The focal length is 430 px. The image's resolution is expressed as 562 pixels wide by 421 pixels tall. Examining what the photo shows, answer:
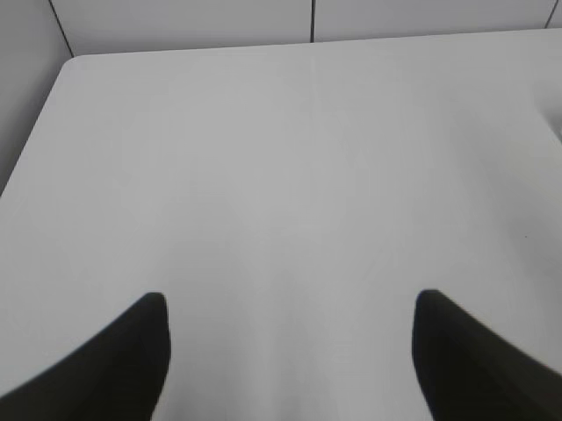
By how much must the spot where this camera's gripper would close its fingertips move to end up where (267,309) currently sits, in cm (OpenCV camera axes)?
(-1.4, 5.9, 24.3)

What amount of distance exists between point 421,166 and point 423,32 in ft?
0.995

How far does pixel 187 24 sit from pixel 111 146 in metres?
0.241

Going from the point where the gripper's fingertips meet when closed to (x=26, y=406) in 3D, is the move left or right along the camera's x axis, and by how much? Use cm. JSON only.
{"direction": "left", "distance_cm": 4.4}

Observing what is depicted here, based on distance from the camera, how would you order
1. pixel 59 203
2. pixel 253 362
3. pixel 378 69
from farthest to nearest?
pixel 378 69, pixel 59 203, pixel 253 362

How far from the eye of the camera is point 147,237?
41.8 cm

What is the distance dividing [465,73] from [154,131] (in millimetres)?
420

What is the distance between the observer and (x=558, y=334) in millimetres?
341

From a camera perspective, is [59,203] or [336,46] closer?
[59,203]

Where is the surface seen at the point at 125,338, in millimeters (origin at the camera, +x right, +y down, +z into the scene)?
(-33, 30, 93)

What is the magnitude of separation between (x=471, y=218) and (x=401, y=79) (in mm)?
246

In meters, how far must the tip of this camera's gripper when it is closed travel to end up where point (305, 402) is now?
0.224

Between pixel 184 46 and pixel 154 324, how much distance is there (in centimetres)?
62.3

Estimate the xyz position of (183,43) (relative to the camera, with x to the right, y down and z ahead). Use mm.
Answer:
(-148, -232, 657)

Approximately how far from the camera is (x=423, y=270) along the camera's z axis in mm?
384

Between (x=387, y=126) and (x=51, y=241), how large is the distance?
0.385m

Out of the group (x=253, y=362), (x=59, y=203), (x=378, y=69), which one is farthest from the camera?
(x=378, y=69)

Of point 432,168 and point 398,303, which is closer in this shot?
point 398,303

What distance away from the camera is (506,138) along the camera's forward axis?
0.498 meters

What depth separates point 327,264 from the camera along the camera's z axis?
0.391 m

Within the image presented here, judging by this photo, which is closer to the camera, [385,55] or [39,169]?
[39,169]

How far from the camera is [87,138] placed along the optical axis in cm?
52.4

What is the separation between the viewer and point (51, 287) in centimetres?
38.4

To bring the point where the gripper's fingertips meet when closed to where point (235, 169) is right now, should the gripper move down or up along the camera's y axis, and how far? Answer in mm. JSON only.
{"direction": "up", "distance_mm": 65}

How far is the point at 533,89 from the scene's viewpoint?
55.9cm

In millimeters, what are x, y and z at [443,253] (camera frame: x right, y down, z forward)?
(148, 53, 395)

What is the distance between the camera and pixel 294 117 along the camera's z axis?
0.539 metres
